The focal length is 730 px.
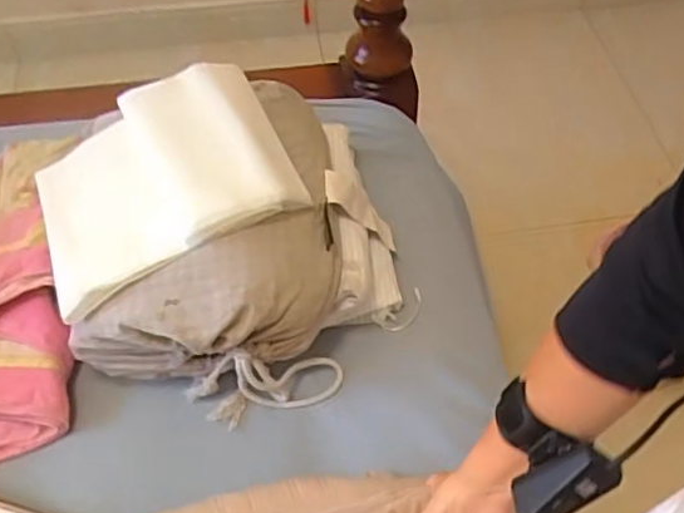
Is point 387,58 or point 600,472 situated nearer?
point 600,472

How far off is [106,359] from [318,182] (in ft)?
0.961

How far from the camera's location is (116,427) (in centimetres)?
79.8

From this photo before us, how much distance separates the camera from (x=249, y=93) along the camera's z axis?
837mm

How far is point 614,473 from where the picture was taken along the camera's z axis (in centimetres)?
43.6

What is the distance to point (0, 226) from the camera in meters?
0.854

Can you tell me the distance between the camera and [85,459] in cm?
77.9

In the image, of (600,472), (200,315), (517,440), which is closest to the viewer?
(600,472)

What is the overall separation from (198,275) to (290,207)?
11.7cm

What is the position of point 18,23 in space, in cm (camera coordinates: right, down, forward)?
(-83.7, -60.8, 193.0)

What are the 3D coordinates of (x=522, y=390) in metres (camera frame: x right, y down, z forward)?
(0.124, 0.092, 0.495)

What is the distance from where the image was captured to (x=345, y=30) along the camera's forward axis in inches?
85.98

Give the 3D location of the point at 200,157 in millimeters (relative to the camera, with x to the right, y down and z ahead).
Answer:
(-160, -113, 832)

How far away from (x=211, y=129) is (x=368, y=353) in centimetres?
31.0

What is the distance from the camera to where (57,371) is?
2.600 ft

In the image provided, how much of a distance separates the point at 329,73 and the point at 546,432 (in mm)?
837

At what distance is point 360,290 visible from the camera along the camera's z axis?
81.3cm

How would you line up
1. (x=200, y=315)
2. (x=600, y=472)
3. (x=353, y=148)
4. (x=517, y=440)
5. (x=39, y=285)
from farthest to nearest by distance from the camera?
(x=353, y=148), (x=39, y=285), (x=200, y=315), (x=517, y=440), (x=600, y=472)

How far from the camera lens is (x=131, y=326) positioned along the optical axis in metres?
0.729

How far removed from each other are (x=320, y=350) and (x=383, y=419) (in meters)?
0.106

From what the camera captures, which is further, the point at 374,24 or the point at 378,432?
the point at 374,24

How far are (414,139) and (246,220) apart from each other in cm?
38.8

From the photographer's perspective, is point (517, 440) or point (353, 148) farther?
point (353, 148)
